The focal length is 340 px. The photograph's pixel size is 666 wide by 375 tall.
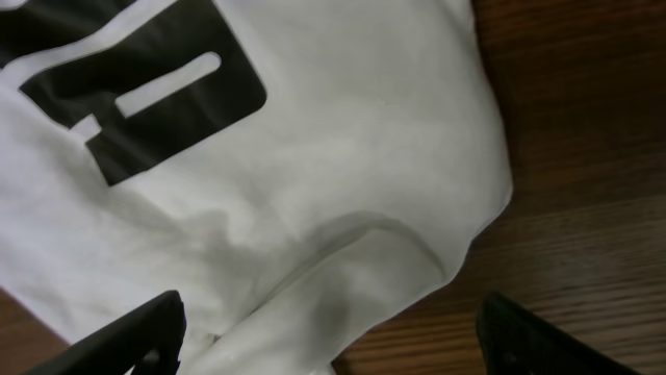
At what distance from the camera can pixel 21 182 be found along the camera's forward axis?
0.151 metres

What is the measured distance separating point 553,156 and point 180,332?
0.538 ft

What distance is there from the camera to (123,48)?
0.463 feet

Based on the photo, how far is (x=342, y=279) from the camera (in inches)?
5.61

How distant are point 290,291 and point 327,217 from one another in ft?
0.120

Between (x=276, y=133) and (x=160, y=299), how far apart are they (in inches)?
3.21

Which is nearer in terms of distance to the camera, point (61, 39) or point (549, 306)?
point (61, 39)

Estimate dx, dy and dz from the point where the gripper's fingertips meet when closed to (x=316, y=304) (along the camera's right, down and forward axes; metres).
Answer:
(-0.006, 0.014, 0.043)

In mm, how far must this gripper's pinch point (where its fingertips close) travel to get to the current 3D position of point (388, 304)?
56

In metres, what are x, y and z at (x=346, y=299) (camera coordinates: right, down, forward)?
(0.005, 0.046, 0.141)

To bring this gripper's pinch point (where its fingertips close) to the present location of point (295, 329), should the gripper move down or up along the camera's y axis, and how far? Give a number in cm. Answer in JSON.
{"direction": "down", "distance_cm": 2.3}

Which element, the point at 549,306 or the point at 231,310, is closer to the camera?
the point at 231,310

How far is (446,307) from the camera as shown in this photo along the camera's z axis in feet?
0.568

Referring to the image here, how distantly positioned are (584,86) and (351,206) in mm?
114

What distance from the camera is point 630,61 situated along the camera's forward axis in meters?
0.142

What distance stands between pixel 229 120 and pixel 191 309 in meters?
0.083

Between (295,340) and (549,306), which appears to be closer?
(295,340)

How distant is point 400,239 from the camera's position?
0.149m

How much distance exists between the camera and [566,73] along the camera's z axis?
144 millimetres

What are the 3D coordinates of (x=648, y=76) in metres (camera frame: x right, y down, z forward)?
(0.135, -0.048, 0.143)

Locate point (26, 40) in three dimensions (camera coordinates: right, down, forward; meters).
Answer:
(-0.130, -0.063, 0.142)

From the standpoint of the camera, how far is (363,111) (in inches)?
5.59

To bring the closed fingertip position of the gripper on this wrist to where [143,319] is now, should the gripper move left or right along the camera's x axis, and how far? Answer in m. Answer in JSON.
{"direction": "left", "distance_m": 0.042}

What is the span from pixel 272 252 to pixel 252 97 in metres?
0.069

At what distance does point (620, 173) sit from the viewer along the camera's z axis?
15.3 cm
